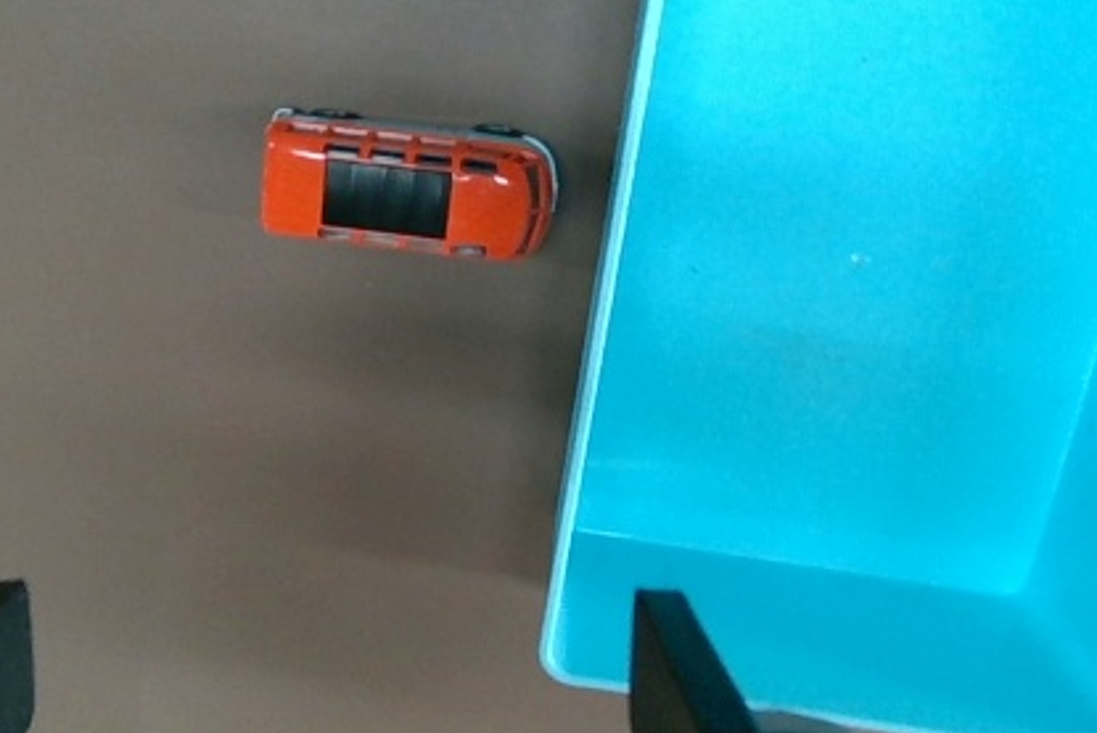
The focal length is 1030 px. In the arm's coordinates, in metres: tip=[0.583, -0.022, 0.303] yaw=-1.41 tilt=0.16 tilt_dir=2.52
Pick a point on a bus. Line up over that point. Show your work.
Bus: at (408, 189)
Going straight down, the gripper lands at: (444, 248)
Error right in the picture ~ -0.013 m
Error up in the picture ~ 0.024 m
Picture right, in the arm's axes = (cos(yaw), sin(yaw)) = (cos(-1.41), sin(-1.41)) = (0.160, -0.987)
Picture up, in the arm's axes = (-sin(yaw), cos(yaw)) = (0.987, 0.160)
Move = error right * picture right + error up * picture up = -0.013 * (0.160, -0.987) + 0.024 * (0.987, 0.160) = (0.022, 0.017) m
Target = tip + move = (0.583, -0.022) + (0.022, 0.017) = (0.605, -0.005) m
Length of the move = sqrt(0.022**2 + 0.017**2) = 0.028 m
Already lined up (within 0.02 m)? 0.028 >= 0.02, so no
